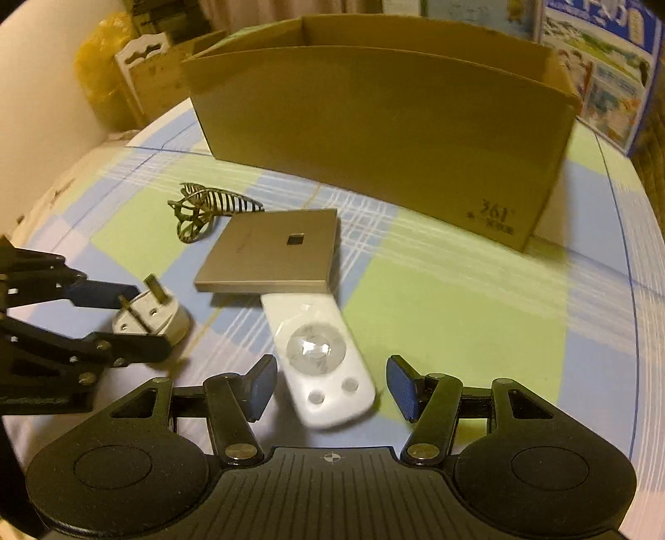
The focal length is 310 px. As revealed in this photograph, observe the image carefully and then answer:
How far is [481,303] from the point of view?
184 millimetres

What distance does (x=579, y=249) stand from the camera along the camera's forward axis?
7.86 inches

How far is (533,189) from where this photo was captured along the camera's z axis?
0.520 ft

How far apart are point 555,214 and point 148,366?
0.350 metres

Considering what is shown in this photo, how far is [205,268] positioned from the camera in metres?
0.195

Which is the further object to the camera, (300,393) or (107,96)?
(107,96)

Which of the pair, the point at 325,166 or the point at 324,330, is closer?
the point at 324,330

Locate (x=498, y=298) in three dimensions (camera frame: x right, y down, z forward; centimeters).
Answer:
(11.0, 0.7, 18.5)

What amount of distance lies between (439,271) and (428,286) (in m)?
0.015

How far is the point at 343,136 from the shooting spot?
21.2 cm

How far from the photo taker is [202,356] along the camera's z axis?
182 mm

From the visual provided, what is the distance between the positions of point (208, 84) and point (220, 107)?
27mm

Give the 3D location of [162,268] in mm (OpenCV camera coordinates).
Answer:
(-140, -16, 231)

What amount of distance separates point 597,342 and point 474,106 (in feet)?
0.569

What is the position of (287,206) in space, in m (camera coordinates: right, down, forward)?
(-0.038, -0.070, 0.257)

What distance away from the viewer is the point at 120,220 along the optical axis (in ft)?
0.927

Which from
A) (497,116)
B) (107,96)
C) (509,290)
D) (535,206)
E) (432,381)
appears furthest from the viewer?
(107,96)

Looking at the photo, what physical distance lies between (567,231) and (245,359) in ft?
0.902

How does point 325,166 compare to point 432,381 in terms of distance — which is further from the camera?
point 325,166

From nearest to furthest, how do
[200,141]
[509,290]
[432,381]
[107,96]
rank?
[432,381] < [509,290] < [200,141] < [107,96]

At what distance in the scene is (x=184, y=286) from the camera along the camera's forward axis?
0.217 m

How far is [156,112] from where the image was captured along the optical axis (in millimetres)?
1053

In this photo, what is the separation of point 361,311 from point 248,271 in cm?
7.4
